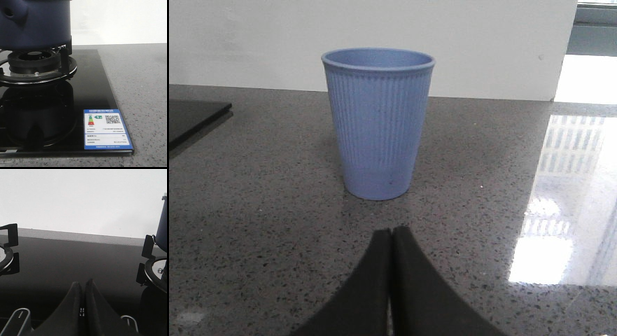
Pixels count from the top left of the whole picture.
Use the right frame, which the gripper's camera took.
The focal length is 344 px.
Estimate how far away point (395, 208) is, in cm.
26.5
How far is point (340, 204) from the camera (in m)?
0.268
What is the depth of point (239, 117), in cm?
43.3
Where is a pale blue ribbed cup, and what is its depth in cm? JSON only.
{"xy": [378, 122], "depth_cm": 23.3}
